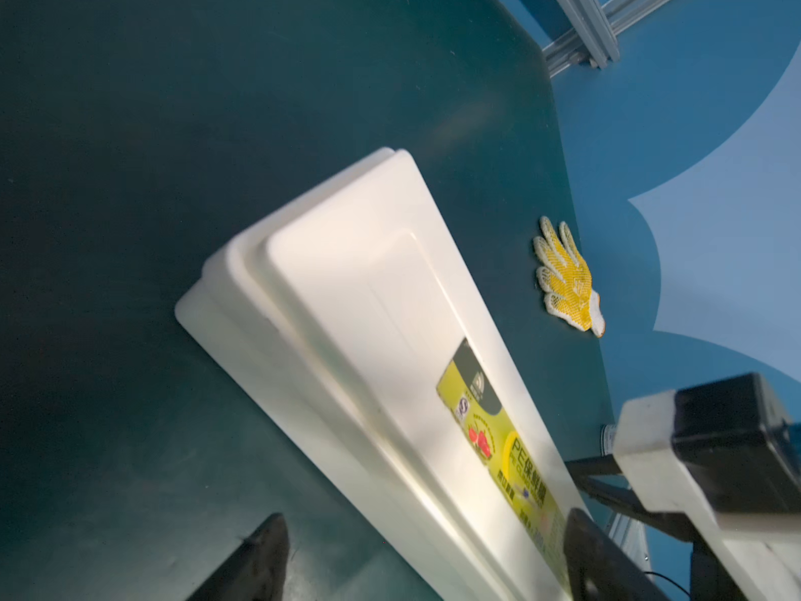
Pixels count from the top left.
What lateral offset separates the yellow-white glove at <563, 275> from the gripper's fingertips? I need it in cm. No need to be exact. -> 19 cm right
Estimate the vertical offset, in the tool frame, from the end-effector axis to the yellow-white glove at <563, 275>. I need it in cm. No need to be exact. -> 8 cm down
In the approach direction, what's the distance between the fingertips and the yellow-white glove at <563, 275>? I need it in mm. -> roughly 382 mm
